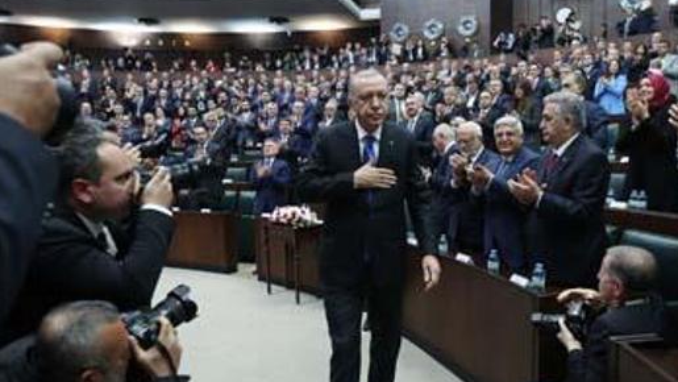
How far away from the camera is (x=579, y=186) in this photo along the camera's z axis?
2.91 metres

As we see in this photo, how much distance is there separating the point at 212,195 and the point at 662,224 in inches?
213

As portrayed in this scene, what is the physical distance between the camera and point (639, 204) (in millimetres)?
3758

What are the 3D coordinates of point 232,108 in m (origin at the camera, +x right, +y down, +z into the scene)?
(-2.17, -1.68, 13.75)

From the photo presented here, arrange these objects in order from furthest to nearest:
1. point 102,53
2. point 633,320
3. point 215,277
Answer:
point 102,53 > point 215,277 > point 633,320

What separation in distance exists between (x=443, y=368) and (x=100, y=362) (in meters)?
2.95

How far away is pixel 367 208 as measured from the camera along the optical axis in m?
2.74

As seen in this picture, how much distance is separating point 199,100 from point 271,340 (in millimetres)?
10146

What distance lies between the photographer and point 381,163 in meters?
2.82

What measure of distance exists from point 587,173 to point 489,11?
12.9 metres

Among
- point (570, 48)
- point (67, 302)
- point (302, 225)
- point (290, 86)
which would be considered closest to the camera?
point (67, 302)

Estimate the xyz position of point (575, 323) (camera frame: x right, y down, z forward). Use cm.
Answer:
(84, 47, 230)

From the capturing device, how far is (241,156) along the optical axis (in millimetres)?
10364

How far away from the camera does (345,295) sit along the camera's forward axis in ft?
8.91

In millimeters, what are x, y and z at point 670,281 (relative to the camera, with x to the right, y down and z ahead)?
(1421, 386, 2772)

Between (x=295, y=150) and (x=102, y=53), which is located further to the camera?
(x=102, y=53)

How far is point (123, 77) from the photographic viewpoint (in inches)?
678

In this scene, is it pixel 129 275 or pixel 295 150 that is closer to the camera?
pixel 129 275

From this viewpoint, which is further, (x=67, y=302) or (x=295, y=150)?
(x=295, y=150)

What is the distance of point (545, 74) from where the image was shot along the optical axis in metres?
8.88

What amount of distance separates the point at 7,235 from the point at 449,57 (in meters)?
13.8

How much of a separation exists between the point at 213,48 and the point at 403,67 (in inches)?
337

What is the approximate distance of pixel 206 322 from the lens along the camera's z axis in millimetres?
5174
